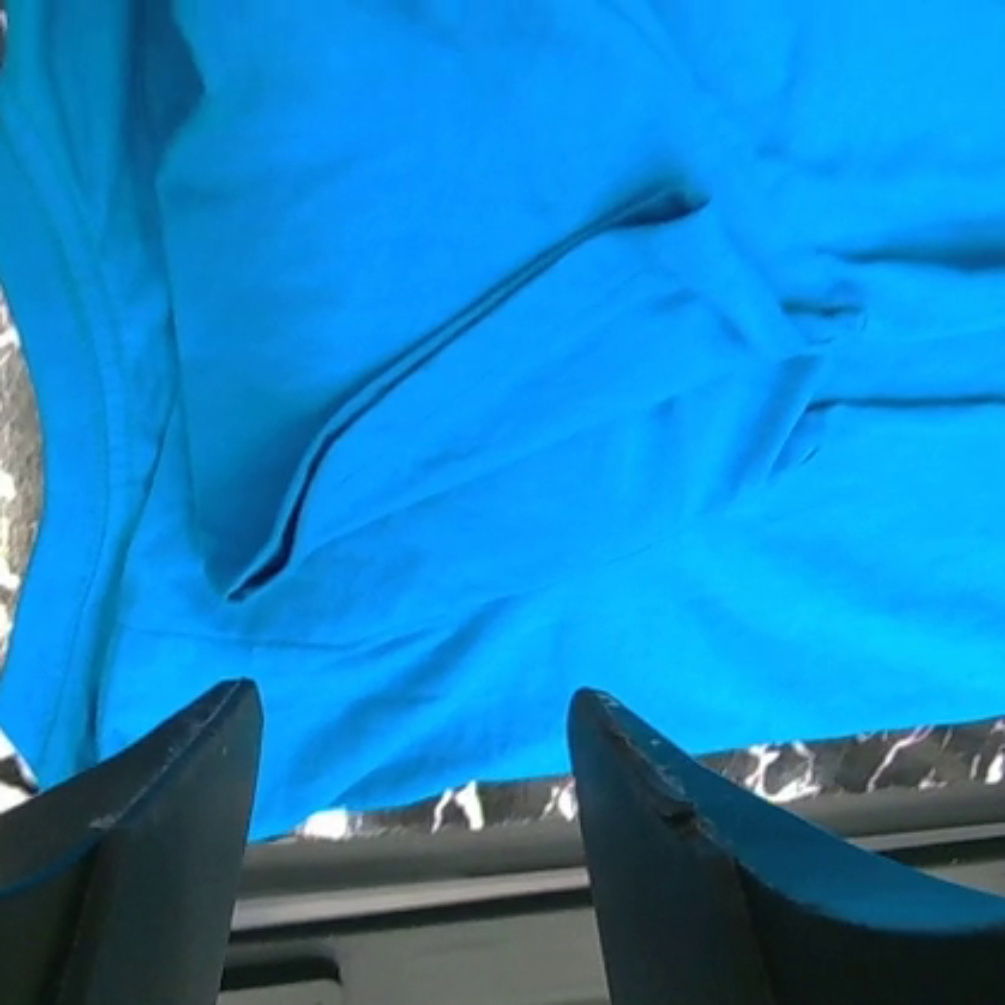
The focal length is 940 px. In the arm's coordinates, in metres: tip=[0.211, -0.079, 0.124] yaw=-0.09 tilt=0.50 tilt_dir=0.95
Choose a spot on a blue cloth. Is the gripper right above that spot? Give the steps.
Blue cloth: at (706, 360)
Going straight down, the gripper lands at: (310, 493)
Error right in the image ≈ 0.111 m
Error up in the image ≈ 0.028 m
Image right, in the arm's axes = (cos(yaw), sin(yaw)) = (cos(-0.09), sin(-0.09)) = (0.996, -0.090)
Image up, in the arm's axes = (-sin(yaw), cos(yaw)) = (0.090, 0.996)
Move = error right · image right + error up · image up = 0.111 · (0.996, -0.090) + 0.028 · (0.090, 0.996) = (0.113, 0.018) m
Goal = tip + move = (0.211, -0.079) + (0.113, 0.018) = (0.324, -0.061) m
Length of the move = √(0.113² + 0.018²) = 0.114 m
Lined up (within 0.02 m)? 0.114 ≥ 0.02, so no
